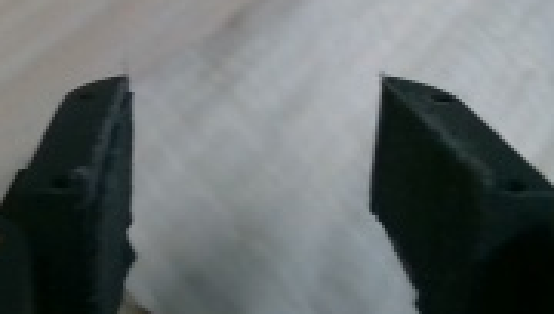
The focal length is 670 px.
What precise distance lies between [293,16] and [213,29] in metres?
0.022

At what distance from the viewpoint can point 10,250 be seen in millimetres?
65

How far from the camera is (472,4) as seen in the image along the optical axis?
19.4 cm

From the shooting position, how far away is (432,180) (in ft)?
0.290

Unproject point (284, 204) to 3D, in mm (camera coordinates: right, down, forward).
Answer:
(1, 11, 157)

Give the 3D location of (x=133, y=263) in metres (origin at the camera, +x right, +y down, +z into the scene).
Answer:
(-0.031, 0.023, 0.143)

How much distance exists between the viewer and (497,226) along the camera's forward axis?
77 millimetres

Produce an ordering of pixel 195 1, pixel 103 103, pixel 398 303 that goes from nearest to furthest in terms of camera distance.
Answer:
1. pixel 103 103
2. pixel 398 303
3. pixel 195 1

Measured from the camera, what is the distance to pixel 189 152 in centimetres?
15.7

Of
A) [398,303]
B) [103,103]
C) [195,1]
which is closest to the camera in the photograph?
[103,103]

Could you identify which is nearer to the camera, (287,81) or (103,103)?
(103,103)

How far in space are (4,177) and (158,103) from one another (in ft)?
0.131

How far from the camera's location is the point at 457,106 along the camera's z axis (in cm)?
9.5

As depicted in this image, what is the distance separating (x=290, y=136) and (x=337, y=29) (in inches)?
1.42

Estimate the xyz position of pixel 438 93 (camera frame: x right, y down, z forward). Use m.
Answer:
(0.023, -0.009, 0.098)

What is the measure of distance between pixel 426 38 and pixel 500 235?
116mm

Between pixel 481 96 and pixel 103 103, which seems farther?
pixel 481 96

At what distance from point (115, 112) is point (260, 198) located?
69mm

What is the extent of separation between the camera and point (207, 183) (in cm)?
15.5

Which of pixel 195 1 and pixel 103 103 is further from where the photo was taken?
pixel 195 1

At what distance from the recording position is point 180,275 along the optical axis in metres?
0.145

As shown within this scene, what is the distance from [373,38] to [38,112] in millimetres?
90

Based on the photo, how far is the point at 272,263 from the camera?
151 mm
